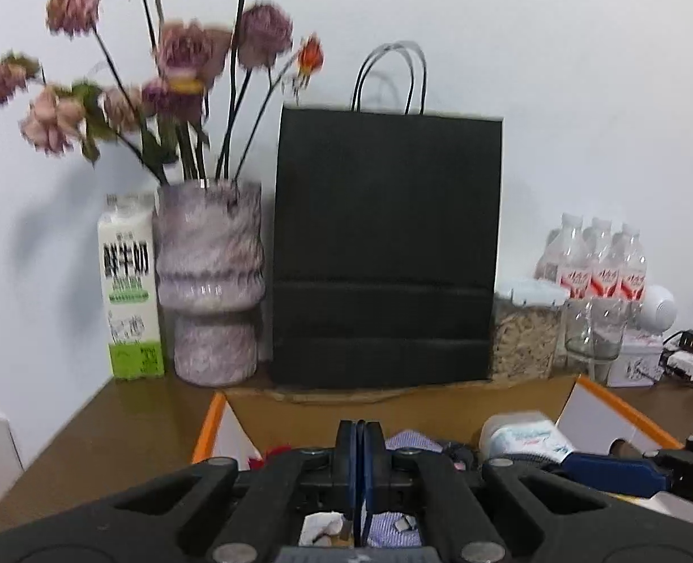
Q1. what is distance of the black paper bag near (x=386, y=248) to the camera
(Unit: centimetres) Digits only.
A1. 46.6

Q2. I'm wondering how far the milk carton near (x=132, y=293) is from the black paper bag near (x=386, y=248). (Unit: centimetres) Digits only.
A2. 31.0

Q3. Estimate depth: the seed jar near (x=525, y=333). (Unit: centimetres) Digits only.
A3. 49.2

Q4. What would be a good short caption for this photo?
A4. Household items against a pale wall

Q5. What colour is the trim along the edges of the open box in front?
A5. The trim on the open box is orange.

Q6. So how far away from us is the milk carton near (x=132, y=293) in this picture in centimetres? Digits only.
A6. 47.1

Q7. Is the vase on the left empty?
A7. No, the vase has flowers on long stems in it.

